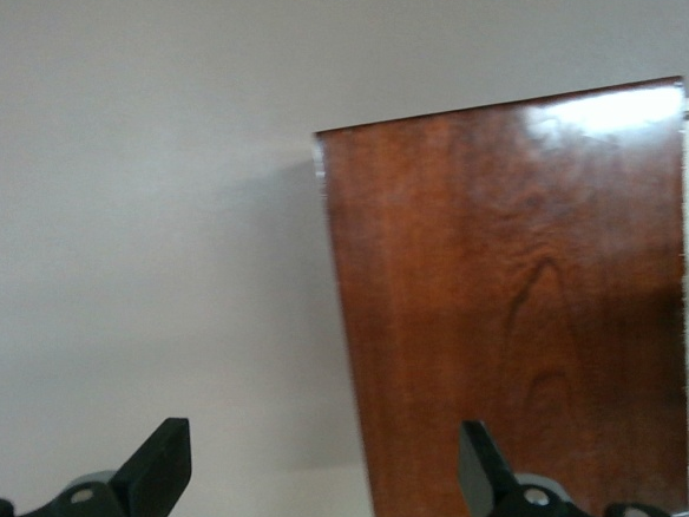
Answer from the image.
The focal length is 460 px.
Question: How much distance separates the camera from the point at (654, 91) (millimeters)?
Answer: About 310 millimeters.

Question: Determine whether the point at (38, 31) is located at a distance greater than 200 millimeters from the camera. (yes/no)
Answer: Yes.

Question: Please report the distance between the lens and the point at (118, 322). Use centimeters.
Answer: About 60.0 centimeters.

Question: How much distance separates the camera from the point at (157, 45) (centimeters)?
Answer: About 54.0 centimeters.

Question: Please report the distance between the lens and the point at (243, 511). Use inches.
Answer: About 24.9 inches.

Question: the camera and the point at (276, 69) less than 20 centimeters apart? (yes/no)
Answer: No.

